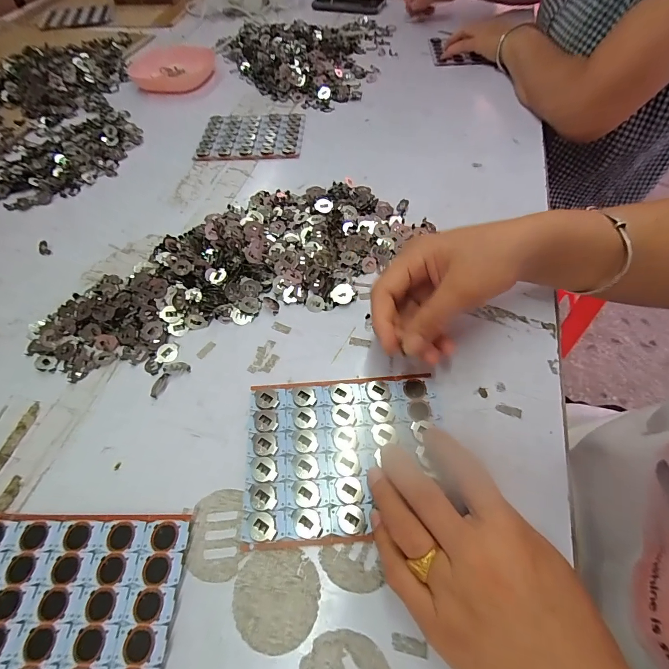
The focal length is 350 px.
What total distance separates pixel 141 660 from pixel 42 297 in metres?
0.342

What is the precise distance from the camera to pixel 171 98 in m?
0.599

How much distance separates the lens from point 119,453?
0.275 meters

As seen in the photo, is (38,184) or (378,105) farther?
(378,105)

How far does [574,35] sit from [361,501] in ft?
2.232

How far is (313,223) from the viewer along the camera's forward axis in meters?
0.381

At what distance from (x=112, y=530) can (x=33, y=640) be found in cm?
6.4

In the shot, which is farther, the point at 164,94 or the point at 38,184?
the point at 164,94

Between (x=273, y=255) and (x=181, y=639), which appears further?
(x=273, y=255)

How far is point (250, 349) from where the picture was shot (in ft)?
1.053

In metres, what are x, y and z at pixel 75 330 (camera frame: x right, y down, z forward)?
(-0.244, -0.004, 0.332)

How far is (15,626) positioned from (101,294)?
0.849 ft

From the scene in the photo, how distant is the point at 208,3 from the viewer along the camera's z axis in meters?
0.829

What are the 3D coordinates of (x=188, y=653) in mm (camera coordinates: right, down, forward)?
(-86, 188, 208)

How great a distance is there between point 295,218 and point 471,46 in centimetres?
52.3

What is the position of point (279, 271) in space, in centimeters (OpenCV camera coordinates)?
(-5.5, -6.3, 35.3)

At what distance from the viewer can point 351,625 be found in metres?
0.211

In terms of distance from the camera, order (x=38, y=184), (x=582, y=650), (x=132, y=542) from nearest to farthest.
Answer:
1. (x=582, y=650)
2. (x=132, y=542)
3. (x=38, y=184)

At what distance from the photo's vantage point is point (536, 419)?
0.271m

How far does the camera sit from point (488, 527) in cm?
19.2

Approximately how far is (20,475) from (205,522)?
0.155m

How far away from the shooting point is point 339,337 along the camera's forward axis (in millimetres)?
324

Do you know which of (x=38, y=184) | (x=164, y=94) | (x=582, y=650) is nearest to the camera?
(x=582, y=650)
